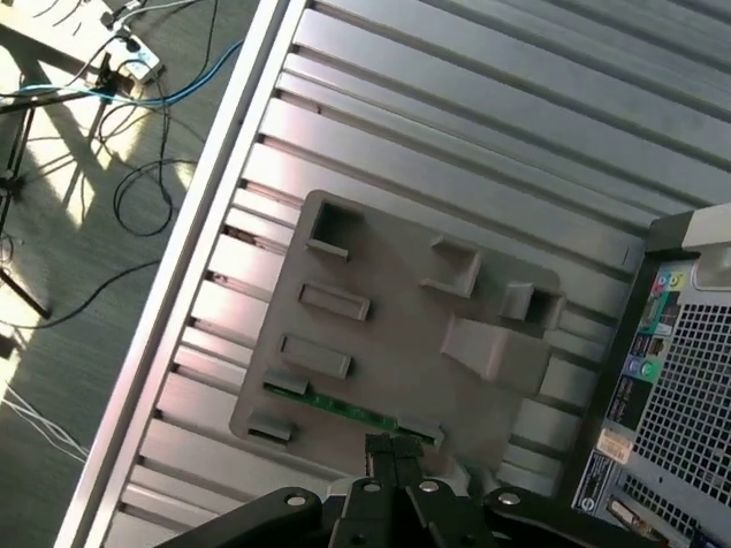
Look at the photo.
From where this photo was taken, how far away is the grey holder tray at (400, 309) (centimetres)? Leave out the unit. 36.4
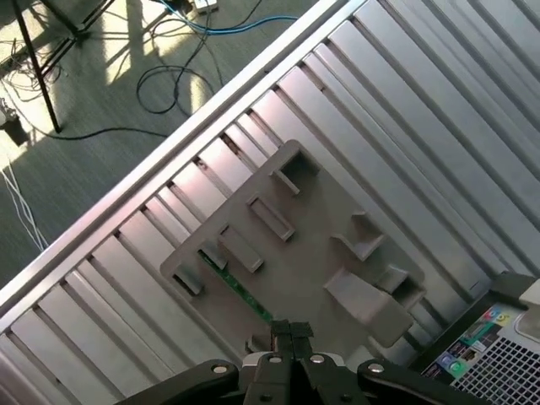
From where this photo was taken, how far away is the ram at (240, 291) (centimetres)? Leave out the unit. 34.4
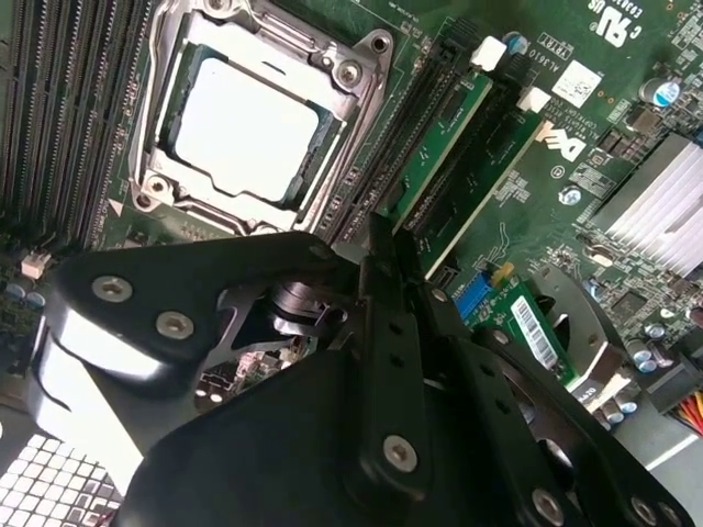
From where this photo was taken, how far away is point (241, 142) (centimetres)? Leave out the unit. 15.6
